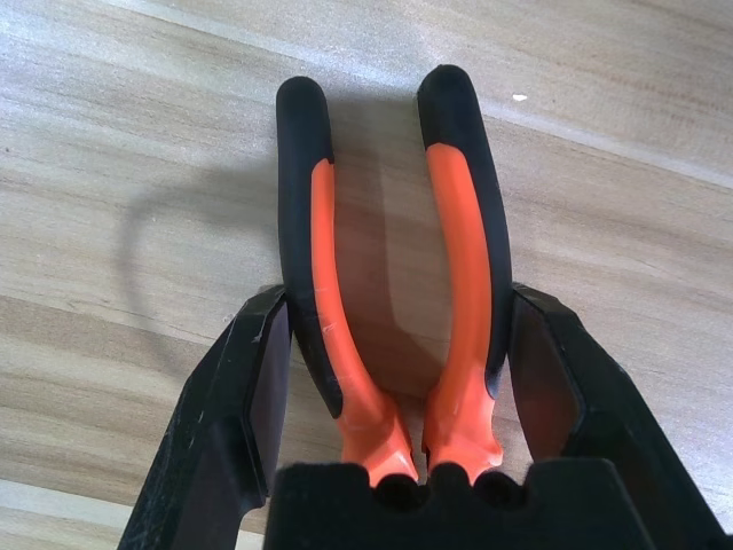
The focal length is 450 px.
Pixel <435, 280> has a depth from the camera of 118 millimeters.
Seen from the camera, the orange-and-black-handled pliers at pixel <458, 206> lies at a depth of 103 millimeters.
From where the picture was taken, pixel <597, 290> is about 119 millimeters away.
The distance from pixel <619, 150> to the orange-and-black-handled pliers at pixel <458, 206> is 45 millimeters.
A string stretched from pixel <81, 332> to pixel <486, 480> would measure 110 millimeters.
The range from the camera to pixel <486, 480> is 63 millimeters.
